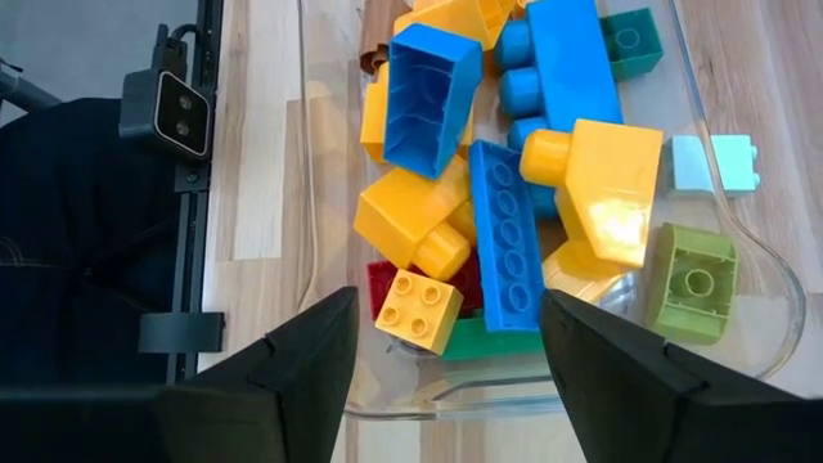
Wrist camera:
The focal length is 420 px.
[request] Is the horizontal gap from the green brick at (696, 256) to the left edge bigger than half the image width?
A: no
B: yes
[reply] B
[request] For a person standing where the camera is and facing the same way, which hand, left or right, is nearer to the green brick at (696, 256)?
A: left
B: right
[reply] B
